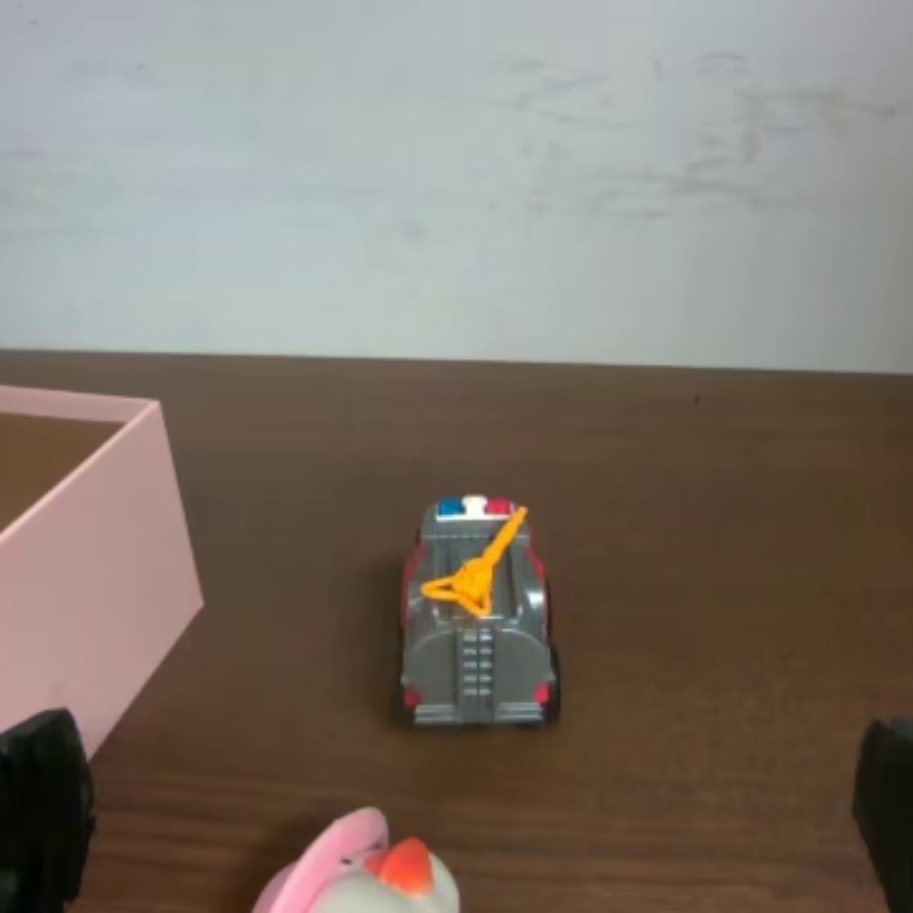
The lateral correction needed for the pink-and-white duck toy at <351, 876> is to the left.
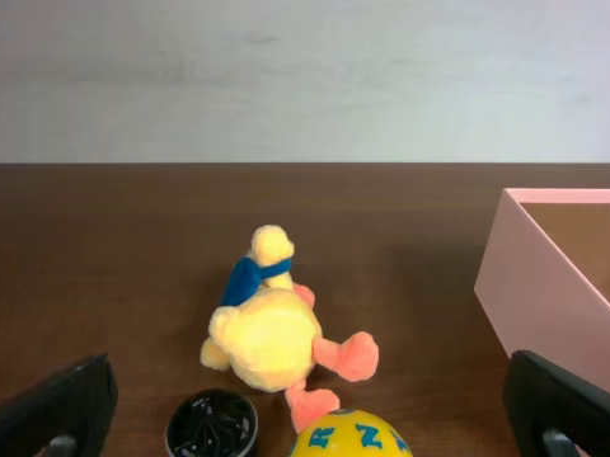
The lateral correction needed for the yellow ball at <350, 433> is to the right.
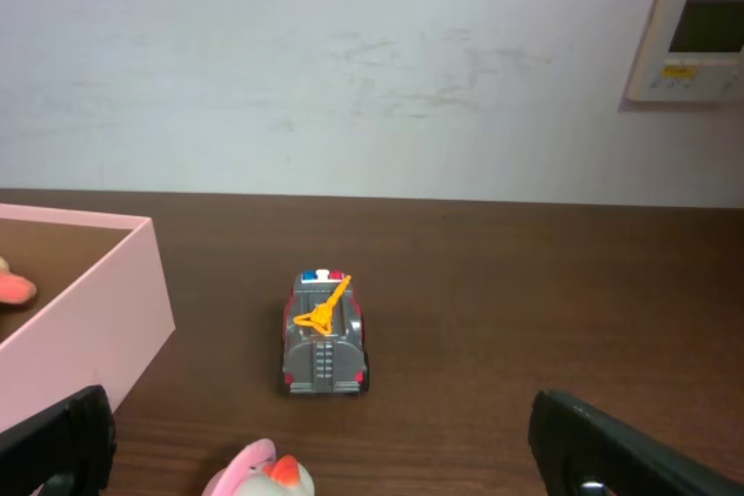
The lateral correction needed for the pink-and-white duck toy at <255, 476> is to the left.
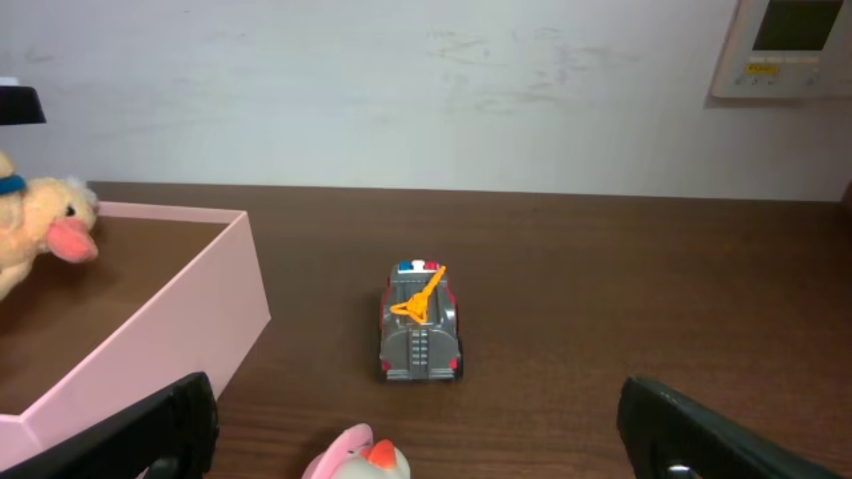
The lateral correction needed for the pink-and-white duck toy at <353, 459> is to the left.
